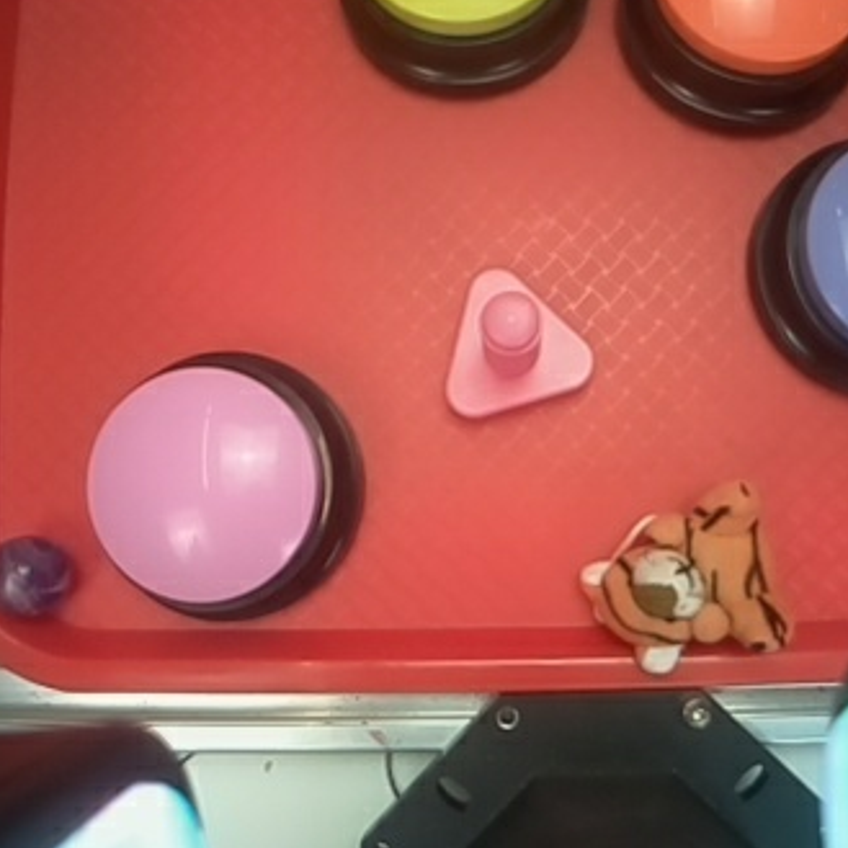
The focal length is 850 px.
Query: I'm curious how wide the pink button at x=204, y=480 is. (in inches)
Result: Best guess: 2.7 inches.
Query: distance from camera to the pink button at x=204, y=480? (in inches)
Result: Depth: 9.5 inches.
